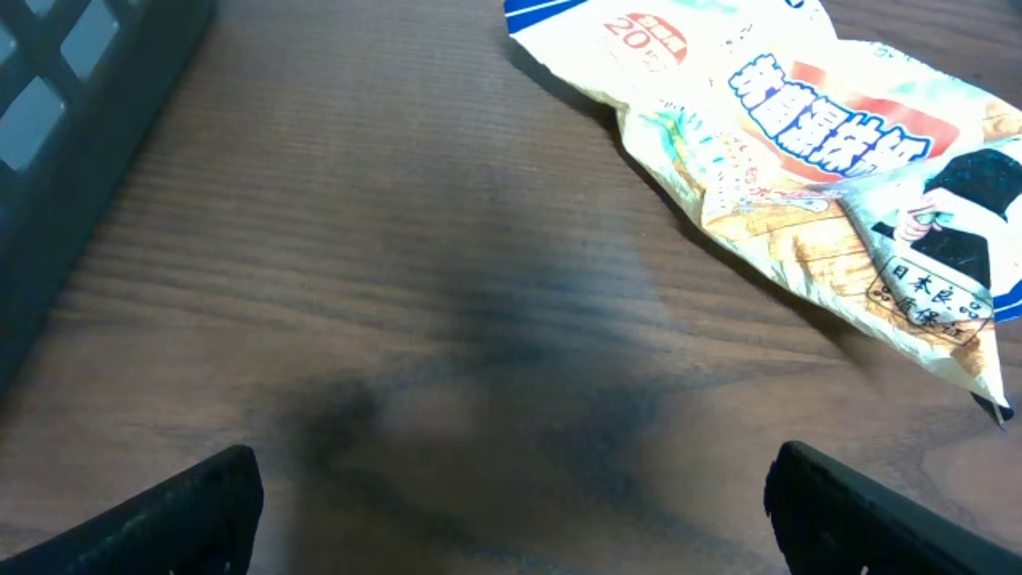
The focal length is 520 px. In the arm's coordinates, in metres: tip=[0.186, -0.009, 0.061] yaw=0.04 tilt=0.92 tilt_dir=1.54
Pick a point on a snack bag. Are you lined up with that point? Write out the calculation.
Snack bag: pixel (827, 152)
Spot straight below the gripper: (489, 500)
Error right in the image ≈ 0.117 m
Error up in the image ≈ 0.115 m
Image right, in the arm's axes = (cos(yaw), sin(yaw)) = (cos(0.04), sin(0.04)) = (0.999, 0.040)
Image up, in the arm's axes = (-sin(yaw), cos(yaw)) = (-0.040, 0.999)
Move = error right × image right + error up × image up = 0.117 × (0.999, 0.040) + 0.115 × (-0.040, 0.999) = (0.112, 0.120) m
Goal = tip + move = (0.186, -0.009) + (0.112, 0.120) = (0.298, 0.111) m
Length of the move = √(0.112² + 0.120²) = 0.164 m
Lined up (within 0.02 m)? 0.164 ≥ 0.02, so no
